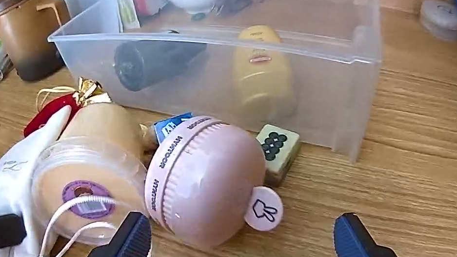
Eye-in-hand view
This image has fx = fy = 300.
[request] Sweeping the cream jar closer to the pink timer: fingers go on which side of the cream jar, right or left, in the camera view?
[reply] left
[request] If the cream jar were nudged slightly to the left from the camera's view, would the cream jar and the pink timer end up further apart or closer together?
[reply] further apart
